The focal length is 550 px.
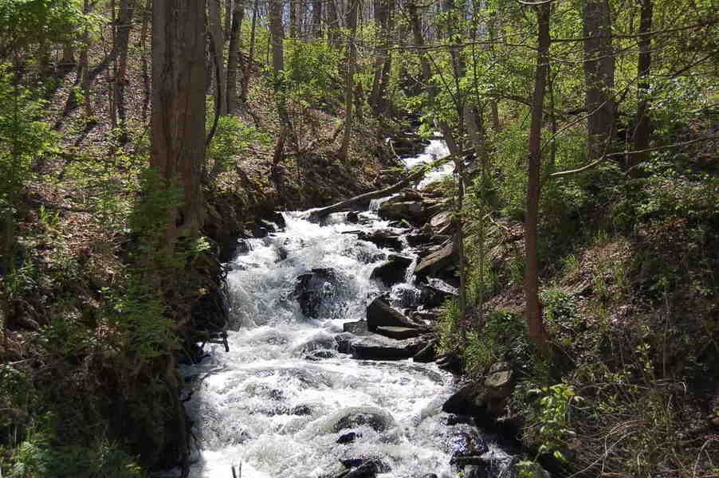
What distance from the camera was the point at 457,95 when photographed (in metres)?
8.36

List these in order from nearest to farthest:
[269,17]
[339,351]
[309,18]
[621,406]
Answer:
[621,406] → [339,351] → [269,17] → [309,18]

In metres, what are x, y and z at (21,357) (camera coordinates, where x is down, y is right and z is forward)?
(1.07, -3.07, 4.97)

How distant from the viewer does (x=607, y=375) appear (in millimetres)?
4586

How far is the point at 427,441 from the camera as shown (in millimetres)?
6699

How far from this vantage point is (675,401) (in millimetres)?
5383

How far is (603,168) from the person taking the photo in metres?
7.39

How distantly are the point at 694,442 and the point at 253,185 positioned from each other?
11.7m

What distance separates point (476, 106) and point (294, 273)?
5.08 metres

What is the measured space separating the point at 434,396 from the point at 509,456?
1.55 meters

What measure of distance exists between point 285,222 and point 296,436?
8.28 meters

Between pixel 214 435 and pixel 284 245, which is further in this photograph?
pixel 284 245

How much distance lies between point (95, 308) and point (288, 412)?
2872 millimetres

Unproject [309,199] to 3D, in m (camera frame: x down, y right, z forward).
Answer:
(-1.16, -1.47, 16.16)

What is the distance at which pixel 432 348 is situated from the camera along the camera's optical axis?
9016mm

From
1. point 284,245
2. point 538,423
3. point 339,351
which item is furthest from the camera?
point 284,245

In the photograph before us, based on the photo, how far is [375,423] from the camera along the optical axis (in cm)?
698

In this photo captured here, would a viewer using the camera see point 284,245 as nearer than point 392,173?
Yes

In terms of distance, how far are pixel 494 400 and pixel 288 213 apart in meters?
9.36

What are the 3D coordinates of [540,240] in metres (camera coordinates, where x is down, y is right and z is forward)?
(0.02, 2.90, 8.80)

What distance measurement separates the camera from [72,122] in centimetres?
1109

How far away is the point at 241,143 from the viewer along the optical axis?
12.5 metres

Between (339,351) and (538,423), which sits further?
(339,351)
